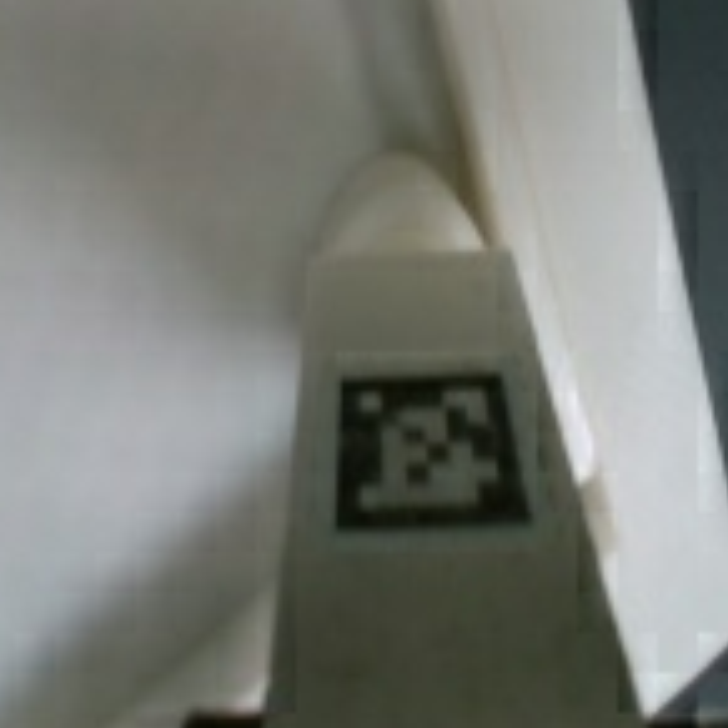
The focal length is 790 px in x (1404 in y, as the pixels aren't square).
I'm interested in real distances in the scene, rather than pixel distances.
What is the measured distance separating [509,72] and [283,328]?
5.2 centimetres

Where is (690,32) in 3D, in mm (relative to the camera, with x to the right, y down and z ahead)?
(65, -37, 155)

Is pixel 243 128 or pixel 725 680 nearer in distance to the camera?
pixel 243 128

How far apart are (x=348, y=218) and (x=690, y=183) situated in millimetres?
71

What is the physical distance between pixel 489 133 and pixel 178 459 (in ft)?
0.232

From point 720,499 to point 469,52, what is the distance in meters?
0.064

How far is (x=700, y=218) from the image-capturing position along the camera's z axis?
0.161 meters

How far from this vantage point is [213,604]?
16.0cm

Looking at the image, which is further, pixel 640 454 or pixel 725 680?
pixel 725 680

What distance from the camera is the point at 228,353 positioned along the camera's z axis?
15.4cm

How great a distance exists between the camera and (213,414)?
15.6 cm

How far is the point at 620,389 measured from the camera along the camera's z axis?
0.445 ft

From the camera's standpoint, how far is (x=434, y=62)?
14.9cm

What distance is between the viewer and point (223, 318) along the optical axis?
15.4 centimetres

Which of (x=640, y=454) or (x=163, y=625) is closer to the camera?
(x=640, y=454)

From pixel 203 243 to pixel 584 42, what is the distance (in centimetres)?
7.3

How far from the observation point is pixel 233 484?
157mm

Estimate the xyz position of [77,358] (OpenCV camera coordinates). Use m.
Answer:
(-0.055, -0.001, 0.154)

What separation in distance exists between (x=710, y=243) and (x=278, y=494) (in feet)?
0.304

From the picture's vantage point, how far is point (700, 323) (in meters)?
0.164

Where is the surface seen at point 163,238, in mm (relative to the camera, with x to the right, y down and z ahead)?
(-38, -13, 152)
